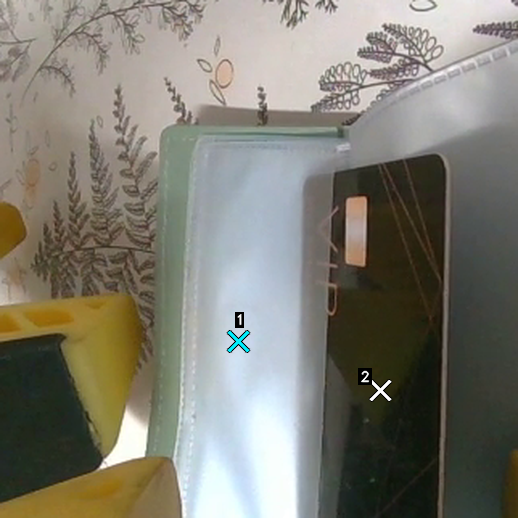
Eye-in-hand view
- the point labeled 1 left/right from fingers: 0.023 m to the left.
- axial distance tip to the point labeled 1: 0.053 m.
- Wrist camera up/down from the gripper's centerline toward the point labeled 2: Up.
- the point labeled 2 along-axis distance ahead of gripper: 0.007 m.
